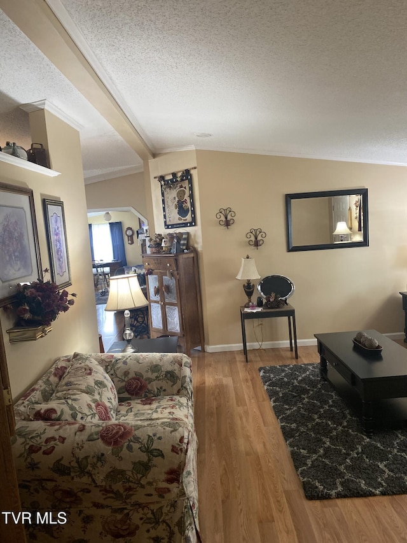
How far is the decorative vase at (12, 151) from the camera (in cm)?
208.4
